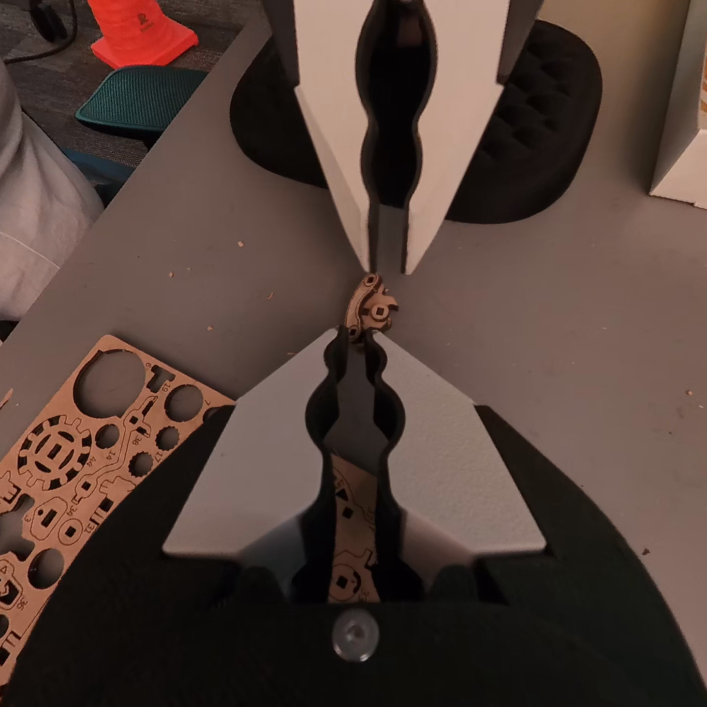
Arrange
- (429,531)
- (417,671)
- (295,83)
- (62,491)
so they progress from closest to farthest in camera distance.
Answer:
(417,671) → (429,531) → (295,83) → (62,491)

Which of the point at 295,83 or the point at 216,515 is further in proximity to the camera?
the point at 295,83

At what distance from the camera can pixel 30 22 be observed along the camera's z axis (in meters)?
1.649

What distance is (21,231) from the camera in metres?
0.273

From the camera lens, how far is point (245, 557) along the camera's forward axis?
63 mm

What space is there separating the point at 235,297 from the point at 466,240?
11.2 cm

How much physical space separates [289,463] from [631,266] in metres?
0.171

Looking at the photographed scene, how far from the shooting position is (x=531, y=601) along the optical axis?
5.6 cm

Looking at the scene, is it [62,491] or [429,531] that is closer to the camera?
[429,531]

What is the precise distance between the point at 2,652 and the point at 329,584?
117 millimetres

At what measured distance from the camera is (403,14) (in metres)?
0.166

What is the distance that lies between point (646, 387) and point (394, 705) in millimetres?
153

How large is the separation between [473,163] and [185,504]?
0.573 feet

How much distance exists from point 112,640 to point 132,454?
0.120m

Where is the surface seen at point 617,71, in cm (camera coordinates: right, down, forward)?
(14.3, -15.1, 21.1)

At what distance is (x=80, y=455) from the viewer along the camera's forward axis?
0.529 ft

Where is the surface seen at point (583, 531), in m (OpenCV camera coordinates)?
(0.039, 0.031, 0.065)

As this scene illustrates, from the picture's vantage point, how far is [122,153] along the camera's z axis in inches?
51.23

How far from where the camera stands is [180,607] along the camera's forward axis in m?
0.056

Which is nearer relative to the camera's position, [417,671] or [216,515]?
[417,671]

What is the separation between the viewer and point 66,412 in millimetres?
169

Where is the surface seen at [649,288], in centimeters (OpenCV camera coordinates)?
(12.5, -2.7, 16.3)

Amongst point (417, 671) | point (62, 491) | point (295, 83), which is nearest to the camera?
point (417, 671)
